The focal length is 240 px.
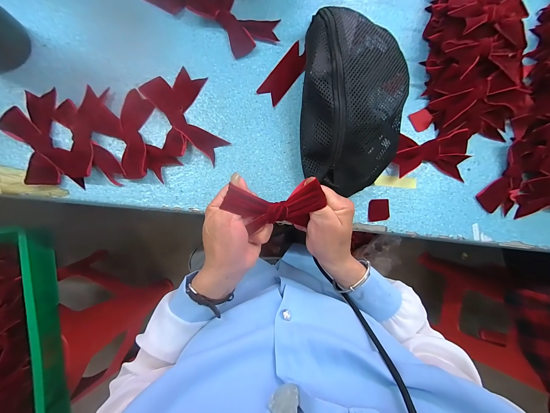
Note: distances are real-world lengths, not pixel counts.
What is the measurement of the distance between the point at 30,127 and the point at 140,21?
0.741ft

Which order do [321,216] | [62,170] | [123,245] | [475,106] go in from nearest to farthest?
[321,216] → [62,170] → [475,106] → [123,245]

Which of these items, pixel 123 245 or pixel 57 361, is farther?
pixel 123 245

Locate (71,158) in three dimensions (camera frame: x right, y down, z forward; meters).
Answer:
(-0.287, -0.067, 0.333)

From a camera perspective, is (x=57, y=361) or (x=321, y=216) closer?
(x=321, y=216)

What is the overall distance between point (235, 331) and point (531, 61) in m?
0.656

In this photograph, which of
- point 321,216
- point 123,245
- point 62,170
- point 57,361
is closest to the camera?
point 321,216

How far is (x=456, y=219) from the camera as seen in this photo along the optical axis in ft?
1.264

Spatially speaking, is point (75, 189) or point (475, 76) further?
point (475, 76)

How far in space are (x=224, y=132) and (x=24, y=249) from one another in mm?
489

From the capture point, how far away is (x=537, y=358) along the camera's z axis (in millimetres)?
595

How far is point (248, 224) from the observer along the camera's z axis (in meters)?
0.264

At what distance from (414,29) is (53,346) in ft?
3.131

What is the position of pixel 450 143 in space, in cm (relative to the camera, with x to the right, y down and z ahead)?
(28.1, -10.0, 37.6)

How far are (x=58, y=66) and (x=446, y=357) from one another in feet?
2.176

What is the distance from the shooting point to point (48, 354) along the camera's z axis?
0.495 meters

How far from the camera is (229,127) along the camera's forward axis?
0.368 meters

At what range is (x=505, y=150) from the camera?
1.296ft

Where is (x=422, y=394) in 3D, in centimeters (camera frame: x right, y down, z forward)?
(11.9, 15.2, 19.0)

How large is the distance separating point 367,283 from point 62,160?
0.448m

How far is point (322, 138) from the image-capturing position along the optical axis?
315 millimetres

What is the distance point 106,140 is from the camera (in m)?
0.350

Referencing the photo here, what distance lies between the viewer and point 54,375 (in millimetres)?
505
